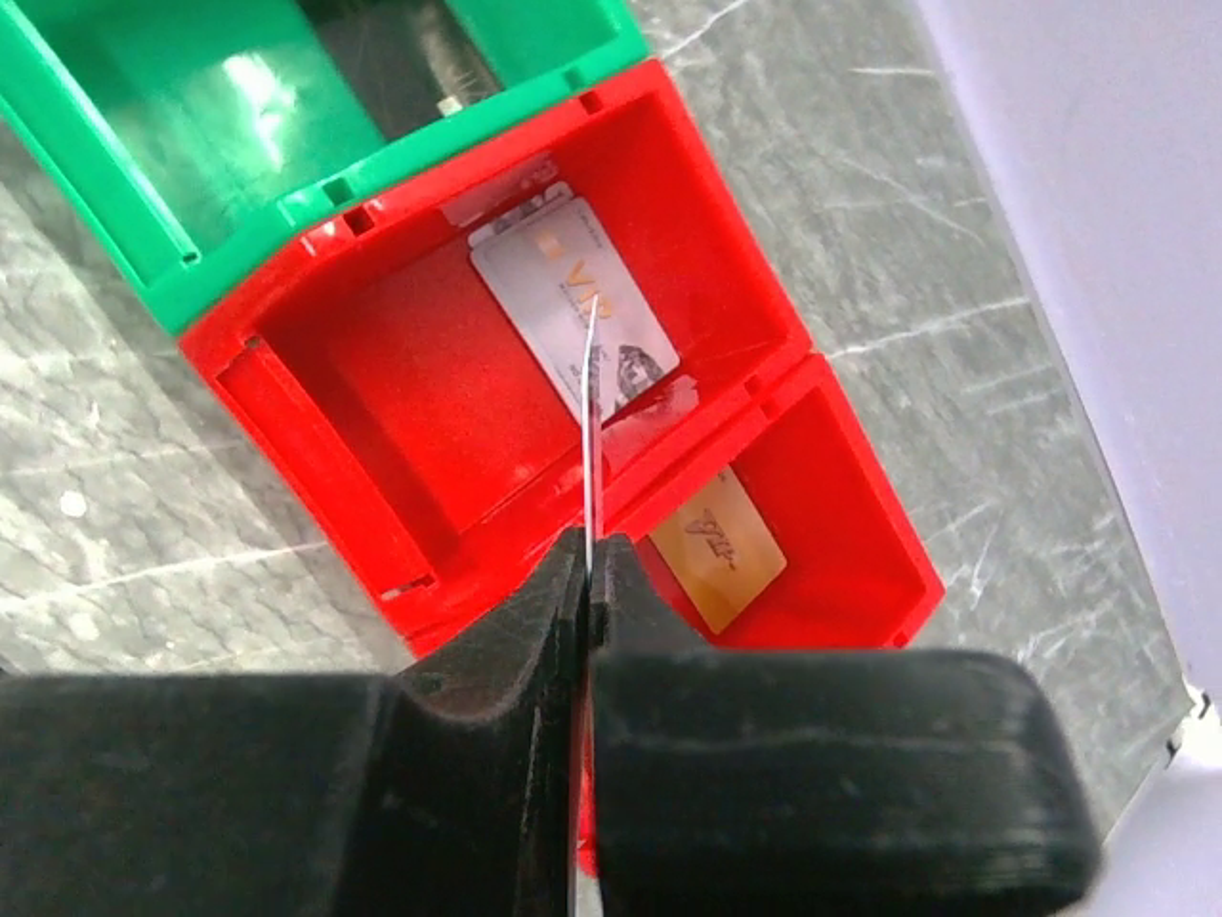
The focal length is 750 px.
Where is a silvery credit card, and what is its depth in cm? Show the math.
Position in the image: (554, 262)
Endpoints: (522, 220), (636, 394)
Size in the image = sqrt((636 - 522)**2 + (394 - 220)**2) = 208 px
True size ~ 8.8 cm
Depth = focal length * true size / size in the image = 750 * 8.8 / 208 = 31.7 cm
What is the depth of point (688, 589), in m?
0.34
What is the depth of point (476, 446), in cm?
30.2
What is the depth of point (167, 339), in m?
0.26
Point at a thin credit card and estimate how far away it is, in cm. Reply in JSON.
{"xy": [718, 549], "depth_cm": 35.0}
